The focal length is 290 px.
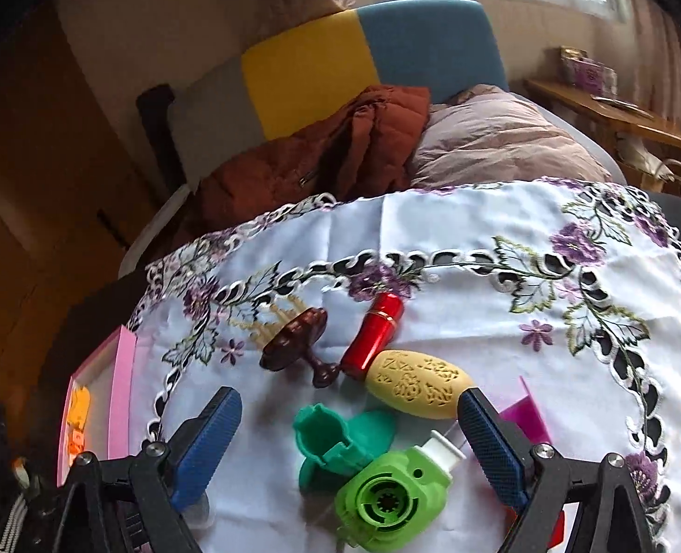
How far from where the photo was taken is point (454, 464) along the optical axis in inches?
4.80

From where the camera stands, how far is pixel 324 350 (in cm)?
22.8

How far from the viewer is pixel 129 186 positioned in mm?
1119

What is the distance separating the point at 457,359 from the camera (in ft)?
0.615

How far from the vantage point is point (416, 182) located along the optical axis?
48.0 cm

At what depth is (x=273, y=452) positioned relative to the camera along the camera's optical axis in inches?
6.94

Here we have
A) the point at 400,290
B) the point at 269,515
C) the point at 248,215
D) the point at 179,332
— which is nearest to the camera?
the point at 269,515

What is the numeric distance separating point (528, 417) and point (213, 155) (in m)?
1.048

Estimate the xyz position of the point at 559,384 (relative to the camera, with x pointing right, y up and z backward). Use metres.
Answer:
(0.153, -0.070, -0.146)

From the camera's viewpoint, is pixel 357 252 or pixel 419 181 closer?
pixel 357 252

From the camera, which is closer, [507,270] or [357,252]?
[507,270]

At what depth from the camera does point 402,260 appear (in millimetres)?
271

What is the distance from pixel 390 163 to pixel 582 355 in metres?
0.450

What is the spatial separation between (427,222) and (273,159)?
20.80 inches

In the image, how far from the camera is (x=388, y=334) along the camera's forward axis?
206 mm

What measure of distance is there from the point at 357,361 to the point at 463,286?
113mm

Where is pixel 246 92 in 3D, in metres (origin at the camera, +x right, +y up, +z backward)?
(-0.291, 0.584, -0.729)

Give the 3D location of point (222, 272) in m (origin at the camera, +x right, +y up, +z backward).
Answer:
(-0.155, 0.008, -0.358)

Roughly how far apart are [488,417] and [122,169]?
65.01 inches

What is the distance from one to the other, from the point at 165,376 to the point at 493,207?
419mm

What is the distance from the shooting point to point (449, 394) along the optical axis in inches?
5.97

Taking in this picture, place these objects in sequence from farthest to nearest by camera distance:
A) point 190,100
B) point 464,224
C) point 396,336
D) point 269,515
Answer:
point 190,100, point 464,224, point 396,336, point 269,515

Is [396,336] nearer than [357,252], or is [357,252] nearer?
[396,336]
